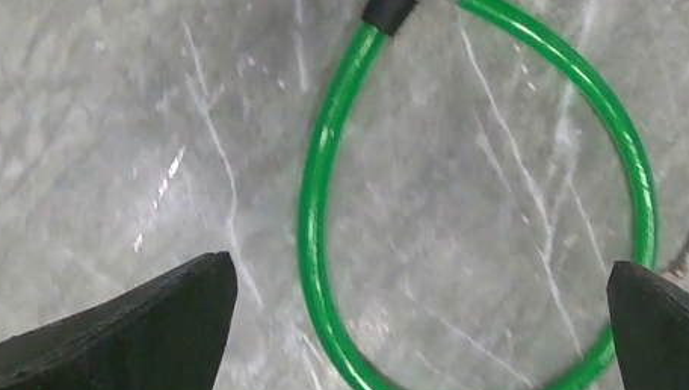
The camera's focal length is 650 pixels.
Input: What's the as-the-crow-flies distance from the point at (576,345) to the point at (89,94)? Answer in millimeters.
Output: 268mm
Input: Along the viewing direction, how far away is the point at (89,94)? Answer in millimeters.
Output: 292mm
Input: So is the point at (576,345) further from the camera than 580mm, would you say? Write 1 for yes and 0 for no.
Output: 0
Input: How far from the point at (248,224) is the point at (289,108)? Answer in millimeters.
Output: 57mm
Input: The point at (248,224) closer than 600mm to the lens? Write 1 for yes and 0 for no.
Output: 1
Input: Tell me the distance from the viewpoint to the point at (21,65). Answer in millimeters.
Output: 288mm
